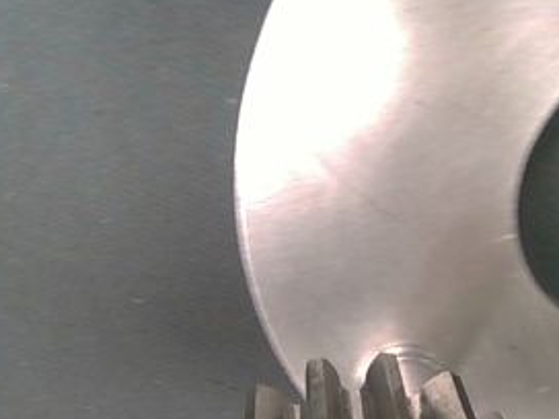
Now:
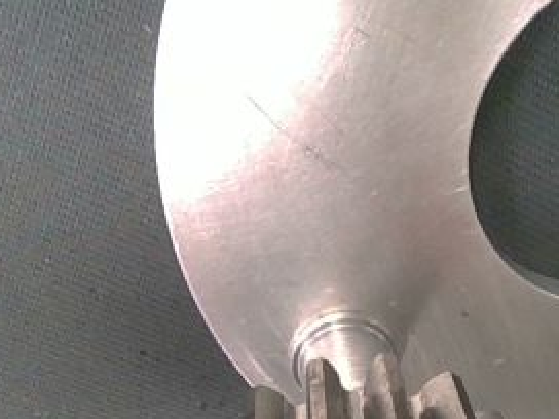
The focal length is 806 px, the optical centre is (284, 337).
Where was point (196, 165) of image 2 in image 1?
[273, 219]
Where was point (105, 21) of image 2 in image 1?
[195, 95]
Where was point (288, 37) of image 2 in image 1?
[356, 109]
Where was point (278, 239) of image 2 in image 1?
[345, 282]
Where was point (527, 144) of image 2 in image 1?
out of view
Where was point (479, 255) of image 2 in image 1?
[526, 295]
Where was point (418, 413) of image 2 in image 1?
on the gripper
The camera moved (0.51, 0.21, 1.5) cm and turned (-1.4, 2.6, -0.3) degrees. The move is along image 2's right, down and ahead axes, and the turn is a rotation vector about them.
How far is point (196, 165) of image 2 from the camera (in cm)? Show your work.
Same point in image 1: (273, 219)
Lens distortion: small
Corrected for the turn = (273, 219) rotated by (1.4, -2.6, 0.3) degrees = (237, 198)
Shift in x = 237 - 196 = 41 px
Pixels from centre = 237 - 284 = -47 px
Depth = (focal length * move right - pixels from centre * move ahead) / shift = (806 * 0.51 - (-47) * 1.5) / 41 = (411.06 - (-70.5)) / 41 = 481.56 / 41 = 11.7 cm
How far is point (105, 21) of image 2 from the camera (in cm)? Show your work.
Same point in image 1: (195, 95)
Lens distortion: small
Corrected for the turn = (195, 95) rotated by (1.4, -2.6, 0.3) degrees = (158, 71)
Shift in x = 158 - 105 = 53 px
Pixels from centre = 158 - 284 = -126 px
Depth = (focal length * move right - pixels from centre * move ahead) / shift = (806 * 0.51 - (-126) * 1.5) / 53 = (411.06 - (-189)) / 53 = 600.06 / 53 = 11.3 cm
